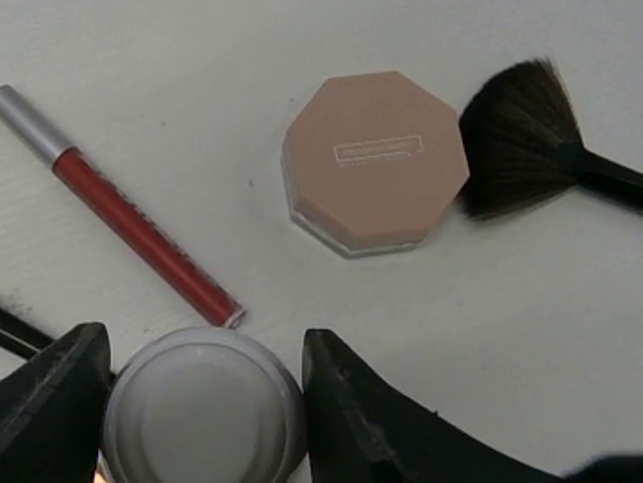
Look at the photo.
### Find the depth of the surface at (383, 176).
About 25.3 centimetres.

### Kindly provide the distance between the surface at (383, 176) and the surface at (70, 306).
Roughly 12.5 centimetres in a straight line.

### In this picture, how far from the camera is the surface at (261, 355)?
I'd say 12.7 centimetres.

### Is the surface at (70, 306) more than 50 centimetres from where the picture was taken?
no

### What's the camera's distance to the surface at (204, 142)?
The depth is 27.7 centimetres.

